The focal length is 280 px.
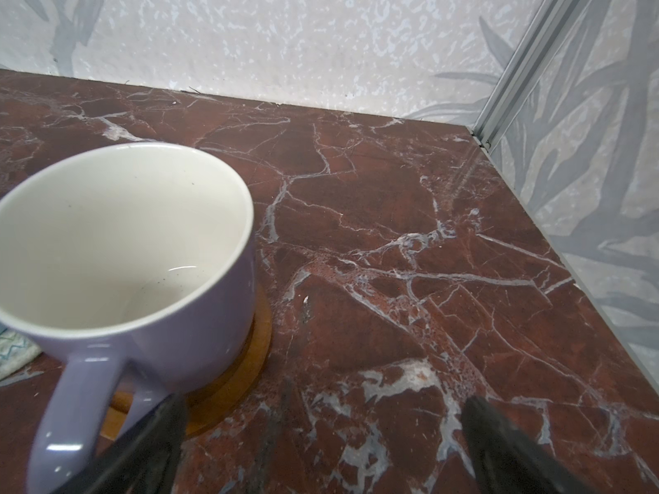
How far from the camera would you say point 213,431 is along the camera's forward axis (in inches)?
5.60

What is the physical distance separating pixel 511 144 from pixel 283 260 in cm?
41.0

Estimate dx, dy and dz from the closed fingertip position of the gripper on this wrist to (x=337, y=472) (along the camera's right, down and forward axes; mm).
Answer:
(9, 57, 48)

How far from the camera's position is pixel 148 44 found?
346mm

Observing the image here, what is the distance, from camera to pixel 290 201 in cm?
25.8

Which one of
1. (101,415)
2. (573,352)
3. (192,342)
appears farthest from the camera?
(573,352)

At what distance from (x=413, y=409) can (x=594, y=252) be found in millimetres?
295

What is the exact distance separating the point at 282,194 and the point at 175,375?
183 millimetres

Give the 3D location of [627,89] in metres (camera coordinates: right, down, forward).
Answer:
(0.302, -0.150, 0.296)

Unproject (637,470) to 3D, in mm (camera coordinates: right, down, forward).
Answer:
(180, 122, 170)

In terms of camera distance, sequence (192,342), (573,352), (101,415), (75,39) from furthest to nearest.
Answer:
(75,39), (573,352), (192,342), (101,415)

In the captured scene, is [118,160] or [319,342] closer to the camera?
[118,160]

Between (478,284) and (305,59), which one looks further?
(305,59)

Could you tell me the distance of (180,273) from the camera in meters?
0.168

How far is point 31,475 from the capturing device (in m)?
0.068

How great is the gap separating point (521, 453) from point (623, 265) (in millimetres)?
334

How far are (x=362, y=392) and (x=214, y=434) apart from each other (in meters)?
0.084

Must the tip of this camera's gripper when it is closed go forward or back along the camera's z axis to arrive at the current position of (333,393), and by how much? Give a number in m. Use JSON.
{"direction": "forward", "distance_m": 0.070}

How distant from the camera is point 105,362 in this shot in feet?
0.262

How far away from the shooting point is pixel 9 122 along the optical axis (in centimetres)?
26.0

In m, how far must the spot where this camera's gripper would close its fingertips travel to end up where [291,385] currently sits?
0.075

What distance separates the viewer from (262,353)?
0.160m

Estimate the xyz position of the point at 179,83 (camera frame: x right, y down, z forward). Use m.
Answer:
(-0.208, -0.211, 0.379)

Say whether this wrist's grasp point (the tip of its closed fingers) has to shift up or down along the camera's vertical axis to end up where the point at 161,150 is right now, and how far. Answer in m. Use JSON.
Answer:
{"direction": "up", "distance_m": 0.092}

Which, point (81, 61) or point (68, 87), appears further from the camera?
point (81, 61)

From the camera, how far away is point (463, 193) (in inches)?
12.37

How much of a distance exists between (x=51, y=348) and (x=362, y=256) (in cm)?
19.0
